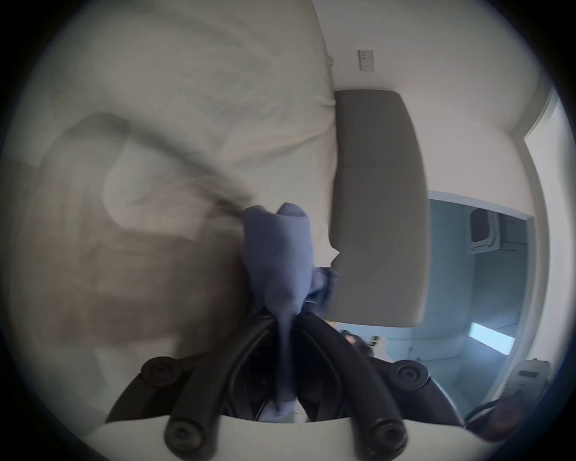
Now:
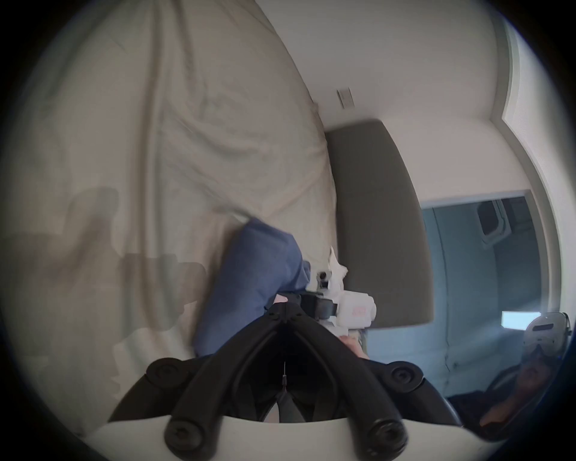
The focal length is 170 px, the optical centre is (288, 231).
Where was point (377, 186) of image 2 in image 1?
[386, 162]
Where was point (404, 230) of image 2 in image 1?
[408, 218]
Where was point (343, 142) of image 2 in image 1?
[353, 105]
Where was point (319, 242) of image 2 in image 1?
[312, 216]
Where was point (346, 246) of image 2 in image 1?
[339, 223]
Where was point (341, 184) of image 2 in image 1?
[345, 150]
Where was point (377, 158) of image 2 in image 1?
[390, 132]
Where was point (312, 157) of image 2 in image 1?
[320, 106]
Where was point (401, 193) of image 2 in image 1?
[412, 176]
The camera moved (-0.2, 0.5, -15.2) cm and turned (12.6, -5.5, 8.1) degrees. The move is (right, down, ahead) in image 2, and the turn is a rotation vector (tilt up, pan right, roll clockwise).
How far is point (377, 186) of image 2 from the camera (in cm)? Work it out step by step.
In image 1: (386, 162)
Lens distortion: too large to triangulate
Depth ≈ 89.6 cm
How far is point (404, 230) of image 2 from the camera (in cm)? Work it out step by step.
In image 1: (408, 218)
Lens distortion: too large to triangulate
Depth ≈ 74.4 cm
